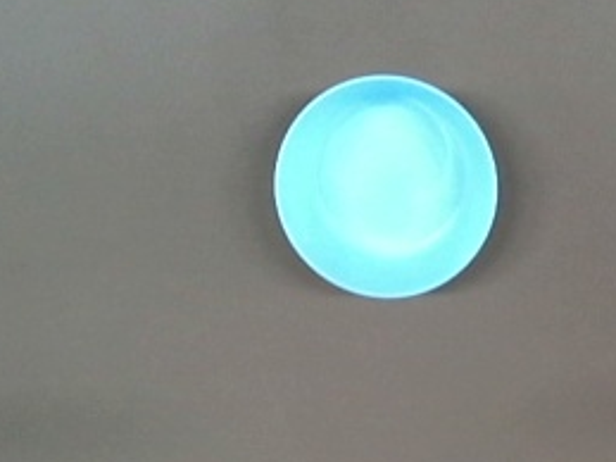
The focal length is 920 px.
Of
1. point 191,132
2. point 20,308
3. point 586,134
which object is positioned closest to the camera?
point 586,134

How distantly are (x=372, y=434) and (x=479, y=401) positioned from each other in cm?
7.1

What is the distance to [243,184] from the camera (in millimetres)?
557

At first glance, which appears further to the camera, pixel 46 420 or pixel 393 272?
pixel 46 420

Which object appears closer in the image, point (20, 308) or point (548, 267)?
point (548, 267)

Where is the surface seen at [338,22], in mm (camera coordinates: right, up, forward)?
(19, 114, 531)

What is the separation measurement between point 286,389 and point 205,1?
22.9 cm

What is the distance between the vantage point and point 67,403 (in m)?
0.60

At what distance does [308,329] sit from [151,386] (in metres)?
0.10

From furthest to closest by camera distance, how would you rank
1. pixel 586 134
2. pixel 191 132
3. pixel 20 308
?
1. pixel 20 308
2. pixel 191 132
3. pixel 586 134

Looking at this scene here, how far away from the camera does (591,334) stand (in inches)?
21.34

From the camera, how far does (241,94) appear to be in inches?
21.55

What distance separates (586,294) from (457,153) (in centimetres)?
11.5

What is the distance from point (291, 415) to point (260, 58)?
214mm

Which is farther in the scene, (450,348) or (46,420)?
(46,420)

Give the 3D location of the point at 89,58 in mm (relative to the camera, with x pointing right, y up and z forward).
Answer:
(-117, 93, 556)

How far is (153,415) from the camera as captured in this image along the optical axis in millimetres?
593

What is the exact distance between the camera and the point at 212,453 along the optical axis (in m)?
0.59

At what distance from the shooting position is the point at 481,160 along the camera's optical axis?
1.670ft

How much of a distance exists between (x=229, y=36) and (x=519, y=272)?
0.693 feet

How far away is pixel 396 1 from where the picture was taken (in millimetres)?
524

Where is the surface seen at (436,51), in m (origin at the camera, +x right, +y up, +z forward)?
(0.073, 0.100, 0.526)

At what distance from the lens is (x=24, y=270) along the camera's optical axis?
58.6 cm
